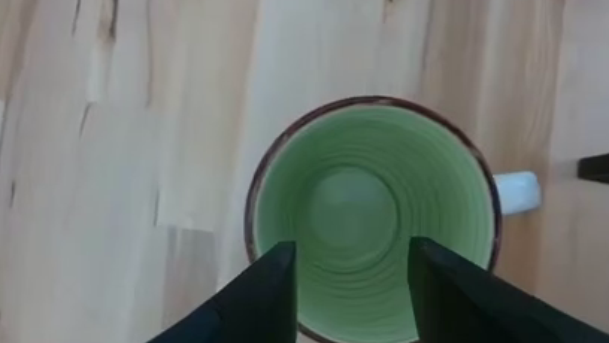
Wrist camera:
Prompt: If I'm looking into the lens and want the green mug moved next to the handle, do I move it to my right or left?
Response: left

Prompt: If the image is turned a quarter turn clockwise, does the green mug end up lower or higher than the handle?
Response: higher

